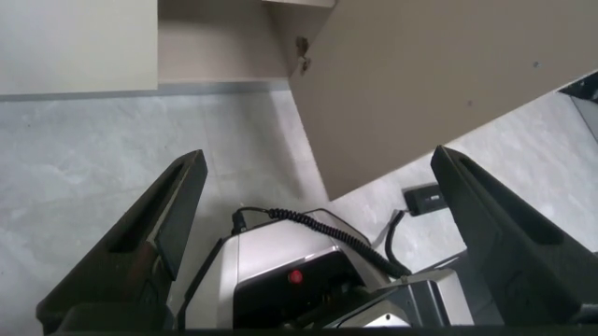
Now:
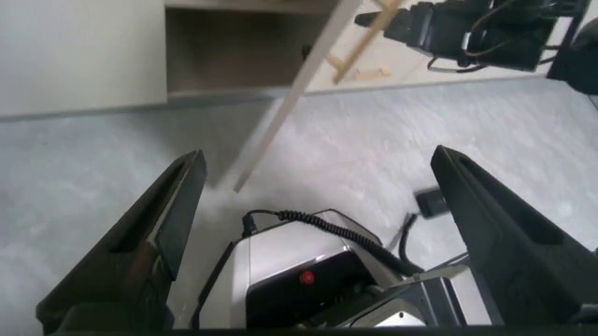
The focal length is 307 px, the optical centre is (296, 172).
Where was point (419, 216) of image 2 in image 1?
[406, 212]
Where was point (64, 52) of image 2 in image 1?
[51, 31]
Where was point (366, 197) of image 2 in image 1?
[355, 192]
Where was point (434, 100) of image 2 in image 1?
hidden
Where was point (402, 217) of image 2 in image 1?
[389, 213]
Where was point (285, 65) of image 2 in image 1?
[279, 57]
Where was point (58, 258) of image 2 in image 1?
[40, 242]
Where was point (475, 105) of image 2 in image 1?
hidden
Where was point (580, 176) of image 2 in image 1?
[563, 180]
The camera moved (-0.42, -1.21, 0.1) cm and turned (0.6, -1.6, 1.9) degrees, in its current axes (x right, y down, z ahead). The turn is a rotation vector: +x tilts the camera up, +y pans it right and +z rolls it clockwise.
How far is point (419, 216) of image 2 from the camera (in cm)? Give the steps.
Same point in image 1: (406, 212)
Lens distortion: small
Without the rotation = (406, 212) rotated by (-0.6, 1.6, -1.9) degrees = (417, 212)
Disparity in y = 212 - 216 = -4 px, too small to triangulate
Depth by eye ≈ 108.8 cm
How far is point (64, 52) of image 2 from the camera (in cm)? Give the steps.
Same point in image 1: (51, 31)
Lens distortion: small
Without the rotation = (51, 31) rotated by (-0.6, 1.6, -1.9) degrees = (61, 46)
Disparity in y = 46 - 52 = -6 px, too small to triangulate
Depth by eye ≈ 51.1 cm
